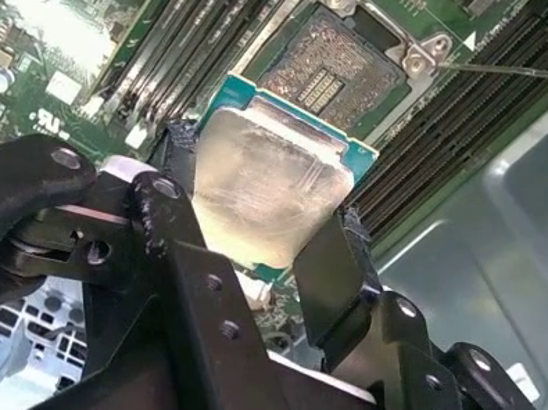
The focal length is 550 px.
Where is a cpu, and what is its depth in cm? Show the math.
Pixel: (271, 182)
Opposite edges: (195, 143), (326, 218)
Span in pixels = sqrt((326 - 195)^2 + (218 - 143)^2) = 151 px
Actual span ≈ 4.1 cm
Depth = focal length * actual span / span in pixels = 550 * 4.1 / 151 = 14.9 cm
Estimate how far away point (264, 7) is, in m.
0.228
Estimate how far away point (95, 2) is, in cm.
23.0
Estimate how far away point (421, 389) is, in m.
0.090
